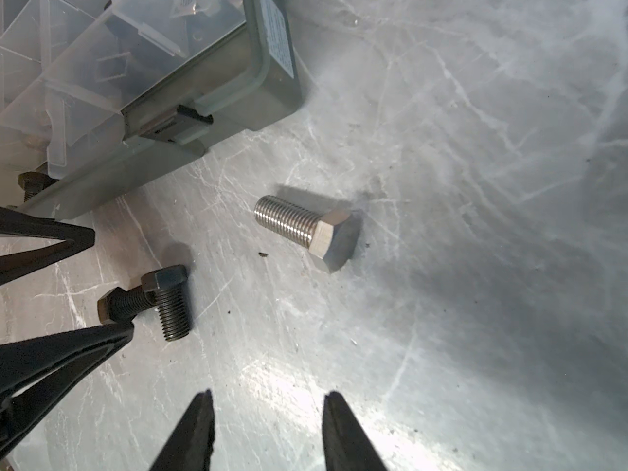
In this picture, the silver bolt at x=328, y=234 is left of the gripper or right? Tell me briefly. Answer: The silver bolt at x=328, y=234 lies to the gripper's right.
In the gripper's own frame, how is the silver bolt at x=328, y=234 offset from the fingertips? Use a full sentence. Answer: The gripper should go 27 millimetres right, 23 millimetres up and 56 millimetres forward.
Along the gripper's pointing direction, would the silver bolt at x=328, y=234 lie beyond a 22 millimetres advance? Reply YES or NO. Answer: YES
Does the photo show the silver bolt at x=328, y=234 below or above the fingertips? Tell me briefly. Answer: In the photo, the silver bolt at x=328, y=234 is above the fingertips.
